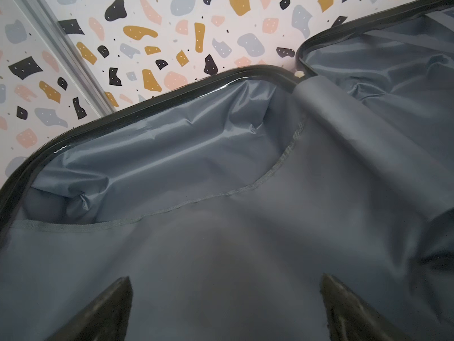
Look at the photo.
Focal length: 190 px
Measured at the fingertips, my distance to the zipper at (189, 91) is 0.28 m.
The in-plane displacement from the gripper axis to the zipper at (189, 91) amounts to 0.06 m to the left and 0.06 m up.
